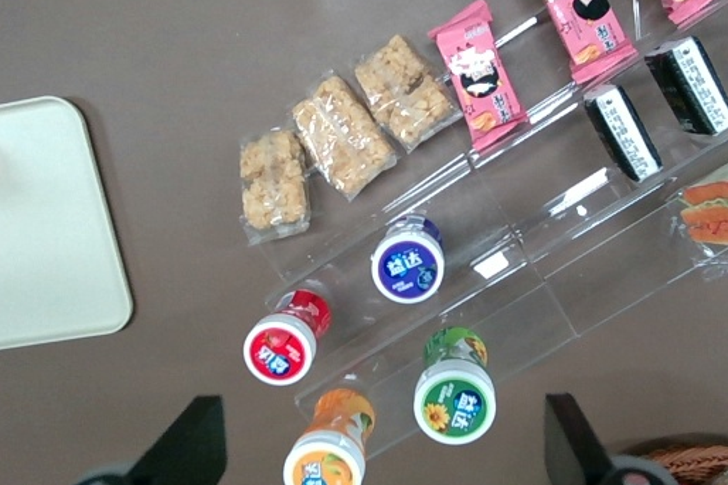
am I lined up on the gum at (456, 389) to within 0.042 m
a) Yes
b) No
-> b
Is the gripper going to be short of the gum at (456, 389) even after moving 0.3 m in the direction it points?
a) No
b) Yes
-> a
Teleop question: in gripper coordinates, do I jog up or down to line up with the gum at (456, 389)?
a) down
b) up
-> a
